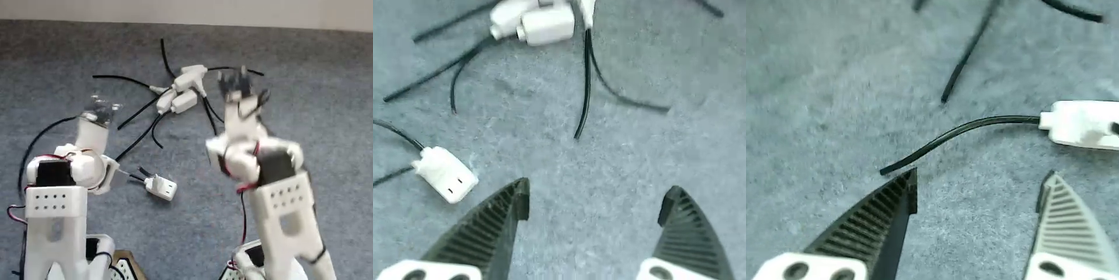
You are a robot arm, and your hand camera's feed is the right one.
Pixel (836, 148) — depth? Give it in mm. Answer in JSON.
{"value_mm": 227}
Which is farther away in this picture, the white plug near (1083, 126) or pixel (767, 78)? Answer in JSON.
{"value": "pixel (767, 78)"}
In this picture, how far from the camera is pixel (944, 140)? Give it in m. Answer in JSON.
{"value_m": 0.201}
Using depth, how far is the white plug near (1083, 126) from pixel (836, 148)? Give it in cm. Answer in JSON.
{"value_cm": 17.5}
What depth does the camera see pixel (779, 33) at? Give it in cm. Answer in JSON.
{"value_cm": 22.7}
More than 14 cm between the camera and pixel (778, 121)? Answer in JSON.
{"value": true}
